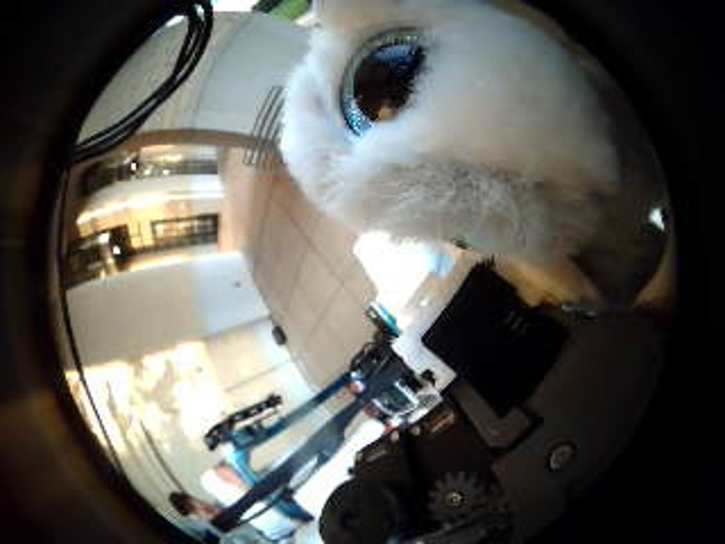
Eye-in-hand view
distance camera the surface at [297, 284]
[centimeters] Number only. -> 211.5
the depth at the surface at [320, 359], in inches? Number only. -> 82.9
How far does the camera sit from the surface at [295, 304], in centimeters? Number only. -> 225.1
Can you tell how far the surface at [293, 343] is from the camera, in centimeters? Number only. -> 253.8
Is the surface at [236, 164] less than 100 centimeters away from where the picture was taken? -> no
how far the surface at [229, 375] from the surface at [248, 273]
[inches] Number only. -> 84.6
